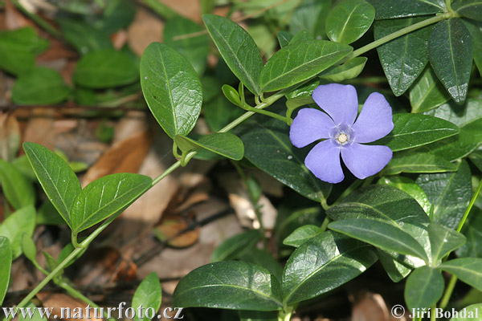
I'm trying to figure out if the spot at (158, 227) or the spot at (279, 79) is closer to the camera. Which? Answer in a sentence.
The spot at (279, 79) is the nearer one.
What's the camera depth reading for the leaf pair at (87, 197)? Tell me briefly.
Approximately 19.8 cm.
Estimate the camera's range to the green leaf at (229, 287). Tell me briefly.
Roughly 20.1 cm.
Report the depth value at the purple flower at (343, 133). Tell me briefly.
Approximately 20.2 cm.
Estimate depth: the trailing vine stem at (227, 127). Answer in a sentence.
The depth is 20.4 cm.
